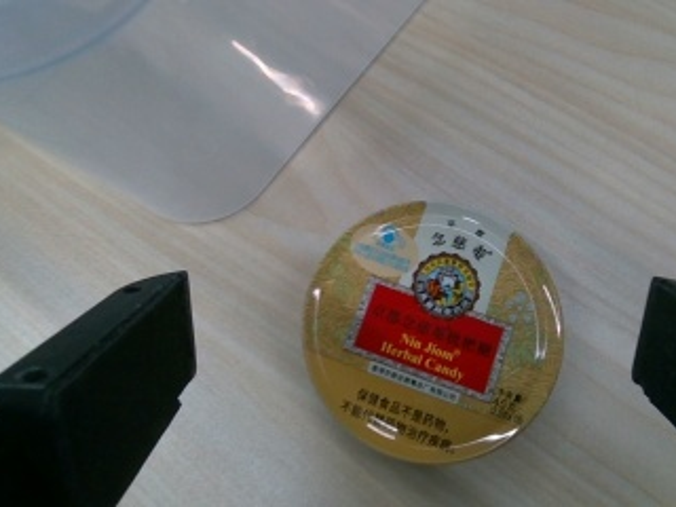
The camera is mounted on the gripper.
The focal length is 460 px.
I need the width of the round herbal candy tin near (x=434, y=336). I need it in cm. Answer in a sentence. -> Measured across, the round herbal candy tin near (x=434, y=336) comes to 7 cm.
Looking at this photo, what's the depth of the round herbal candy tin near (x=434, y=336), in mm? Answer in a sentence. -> The camera is separated from the round herbal candy tin near (x=434, y=336) by 122 mm.
